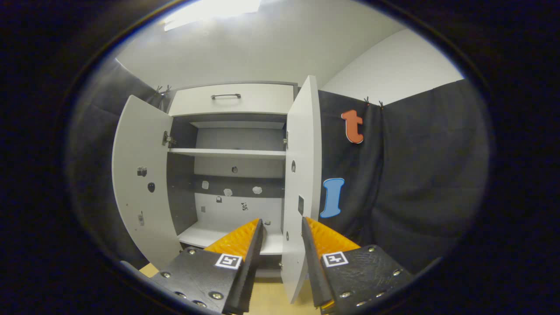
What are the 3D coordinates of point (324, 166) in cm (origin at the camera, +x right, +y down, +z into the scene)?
(26.8, 3.8, 83.7)

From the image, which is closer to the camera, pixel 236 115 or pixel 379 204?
pixel 236 115

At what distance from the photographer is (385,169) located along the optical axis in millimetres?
803

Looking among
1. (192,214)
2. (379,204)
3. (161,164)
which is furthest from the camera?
(379,204)

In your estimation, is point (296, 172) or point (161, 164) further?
point (161, 164)

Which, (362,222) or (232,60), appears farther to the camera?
(232,60)

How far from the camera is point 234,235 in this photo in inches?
4.10

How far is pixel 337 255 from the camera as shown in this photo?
0.065 metres

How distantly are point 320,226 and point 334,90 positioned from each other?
2.280m

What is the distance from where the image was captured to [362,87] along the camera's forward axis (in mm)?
1271

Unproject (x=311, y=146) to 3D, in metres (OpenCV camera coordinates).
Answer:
(0.051, -0.027, 0.231)

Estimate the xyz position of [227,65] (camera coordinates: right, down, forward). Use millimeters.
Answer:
(-719, -1457, 1417)

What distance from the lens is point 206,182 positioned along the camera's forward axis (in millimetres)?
731

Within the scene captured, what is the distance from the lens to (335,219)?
838 mm

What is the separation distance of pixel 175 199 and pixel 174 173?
0.443 ft

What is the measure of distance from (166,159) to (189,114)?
21.9 centimetres

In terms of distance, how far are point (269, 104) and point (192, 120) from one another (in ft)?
1.100

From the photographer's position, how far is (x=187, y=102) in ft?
1.452

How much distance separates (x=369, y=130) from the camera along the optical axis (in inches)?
34.32

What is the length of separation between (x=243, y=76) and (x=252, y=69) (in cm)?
21.6

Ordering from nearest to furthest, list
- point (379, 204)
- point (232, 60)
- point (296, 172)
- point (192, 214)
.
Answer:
point (296, 172) < point (192, 214) < point (379, 204) < point (232, 60)

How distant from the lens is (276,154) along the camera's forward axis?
0.480 m

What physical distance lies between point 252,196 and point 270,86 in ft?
2.057
